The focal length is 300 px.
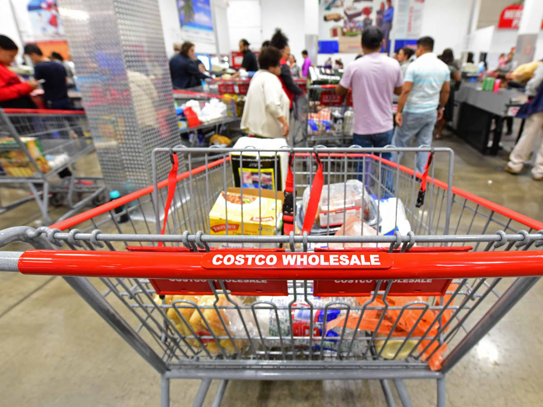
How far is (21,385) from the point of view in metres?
1.60

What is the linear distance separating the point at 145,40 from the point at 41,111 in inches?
48.6

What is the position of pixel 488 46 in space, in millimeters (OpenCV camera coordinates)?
(5805, -4230, 8000)

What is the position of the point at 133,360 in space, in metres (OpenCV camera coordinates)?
(-0.76, 0.86, 1.71)

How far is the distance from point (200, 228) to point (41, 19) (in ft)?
36.0

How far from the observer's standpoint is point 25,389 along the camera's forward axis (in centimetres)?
158

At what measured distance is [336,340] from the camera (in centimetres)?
109

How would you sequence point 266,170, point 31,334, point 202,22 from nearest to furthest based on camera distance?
1. point 266,170
2. point 31,334
3. point 202,22

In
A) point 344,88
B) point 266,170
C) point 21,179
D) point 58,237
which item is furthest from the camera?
point 344,88

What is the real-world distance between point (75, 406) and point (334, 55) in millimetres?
11547

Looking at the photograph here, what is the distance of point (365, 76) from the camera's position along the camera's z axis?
2715mm

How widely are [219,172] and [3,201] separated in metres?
3.60

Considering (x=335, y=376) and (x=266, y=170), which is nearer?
(x=335, y=376)

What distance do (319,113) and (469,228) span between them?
10.4ft

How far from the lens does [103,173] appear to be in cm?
292

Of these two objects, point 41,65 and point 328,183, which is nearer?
point 328,183

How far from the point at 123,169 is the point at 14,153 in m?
0.82

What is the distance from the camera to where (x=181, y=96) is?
4523mm

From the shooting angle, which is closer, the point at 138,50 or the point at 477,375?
the point at 477,375

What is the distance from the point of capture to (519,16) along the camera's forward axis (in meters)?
9.57

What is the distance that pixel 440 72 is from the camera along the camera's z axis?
3.01 meters

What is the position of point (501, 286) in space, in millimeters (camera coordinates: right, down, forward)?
(1645, 587, 2256)

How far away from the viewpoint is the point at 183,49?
4815 millimetres
